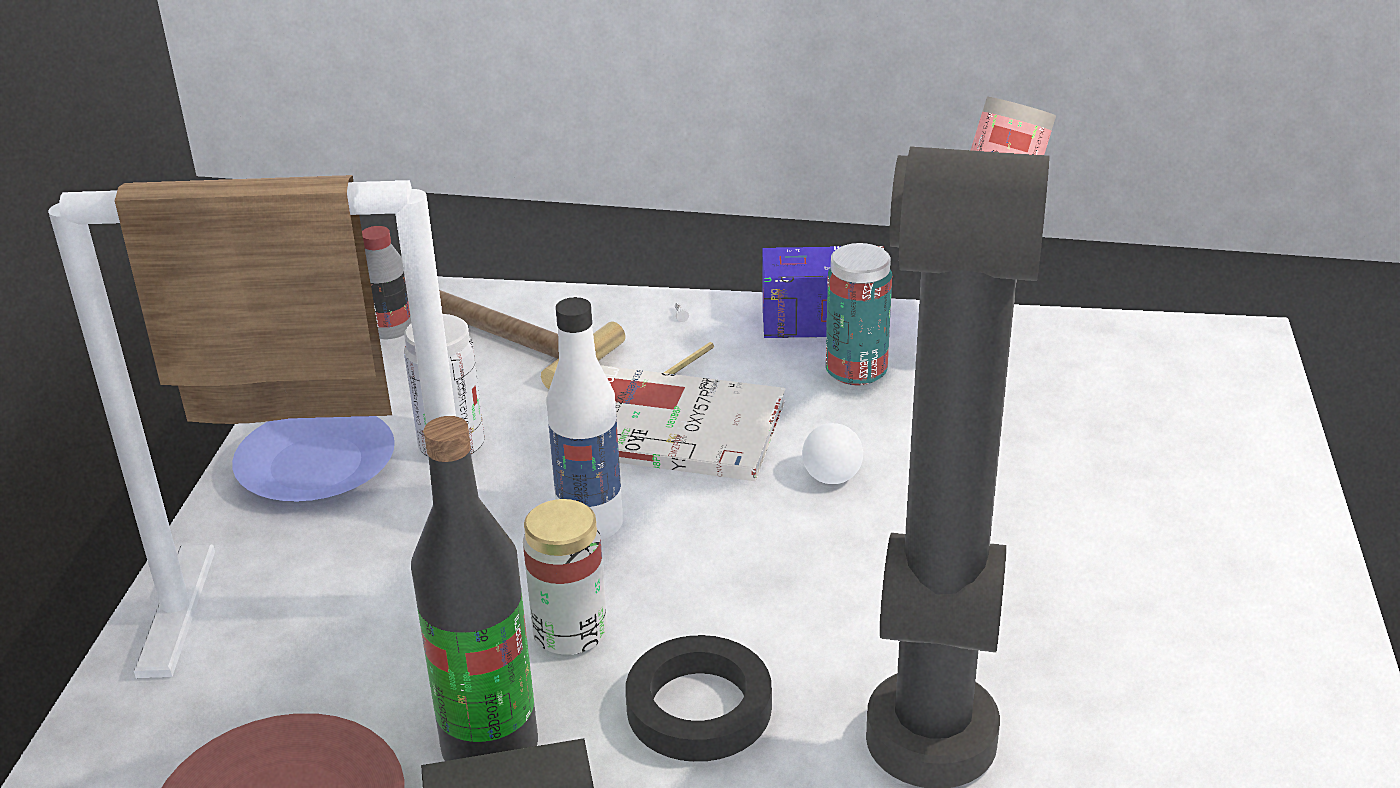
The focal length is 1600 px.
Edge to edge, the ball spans 0.06 m.
